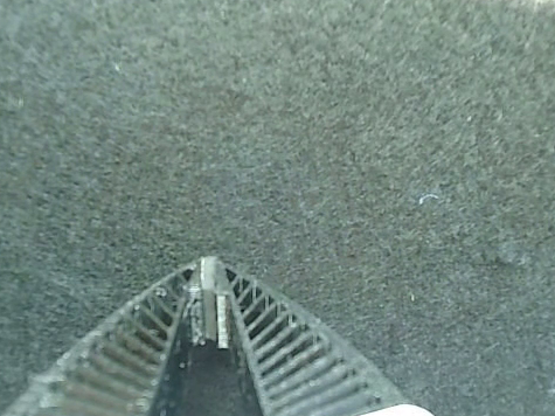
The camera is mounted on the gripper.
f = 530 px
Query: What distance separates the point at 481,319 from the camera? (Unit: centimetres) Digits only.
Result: 13.9
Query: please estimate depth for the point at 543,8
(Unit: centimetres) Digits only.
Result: 13.8
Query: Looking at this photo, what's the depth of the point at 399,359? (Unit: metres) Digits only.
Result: 0.138
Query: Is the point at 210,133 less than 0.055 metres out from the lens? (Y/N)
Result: N
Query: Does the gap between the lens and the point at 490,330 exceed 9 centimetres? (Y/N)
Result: Y
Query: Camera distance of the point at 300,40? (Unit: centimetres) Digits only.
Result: 13.6
